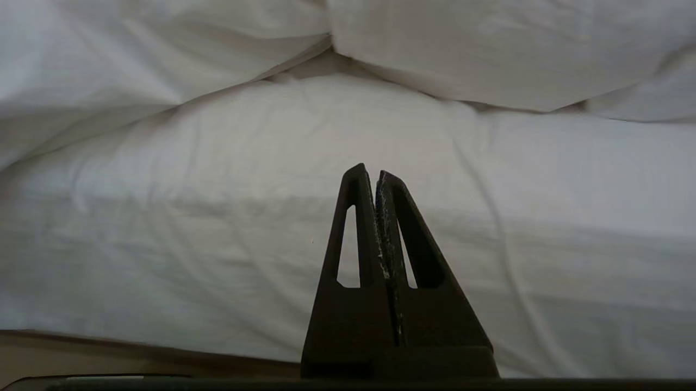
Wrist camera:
Identify whichever of the spot at pixel <210, 120> and the spot at pixel <477, 51> lies farther from the camera. Answer: spot at pixel <210, 120>
How far does the spot at pixel <137, 49> lie from the point of view of this shot? Report lengths in millimetres. No need to be exact. Number only. Answer: 263
camera to the spot at pixel <403, 95> distance pls
Report lengths in millimetres. No need to be exact. Number only. Answer: 308
What's the 3D distance the spot at pixel <210, 120> to the spot at pixel <667, 69>? Report lengths in millimetres. No need to be exact. Number only. Answer: 345
The spot at pixel <667, 69> is how far from the camera? Report lengths in millimetres. No need to be exact. Number only. Answer: 239
How far is the spot at pixel <665, 181> from me, looking through this camera? Report lengths in millimetres. No need to be exact. Number only. Answer: 247
please estimate depth for the spot at pixel <620, 278>
Report lengths in millimetres. No need to be exact. Number only. Answer: 254
